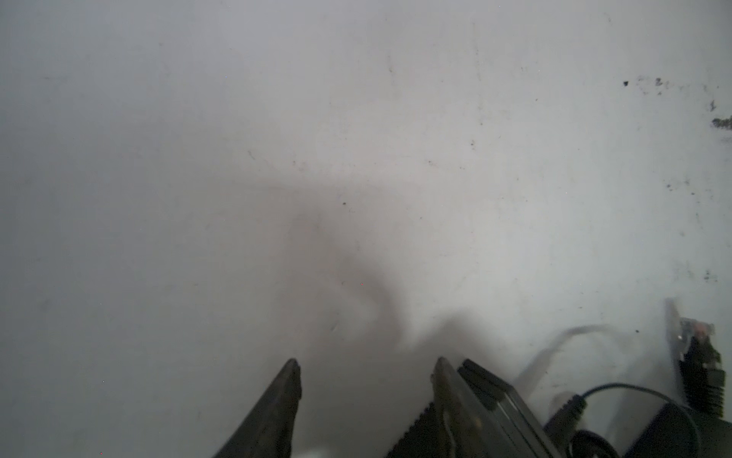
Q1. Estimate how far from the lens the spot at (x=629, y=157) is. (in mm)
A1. It's 160 millimeters away.

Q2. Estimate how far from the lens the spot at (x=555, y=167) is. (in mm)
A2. It's 146 millimeters away.

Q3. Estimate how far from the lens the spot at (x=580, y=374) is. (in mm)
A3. It's 128 millimeters away.

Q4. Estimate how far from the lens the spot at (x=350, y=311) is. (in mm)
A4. It's 110 millimeters away.

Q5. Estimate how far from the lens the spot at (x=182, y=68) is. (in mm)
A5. It's 113 millimeters away.

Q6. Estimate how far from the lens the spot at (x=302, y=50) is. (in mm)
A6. It's 125 millimeters away.

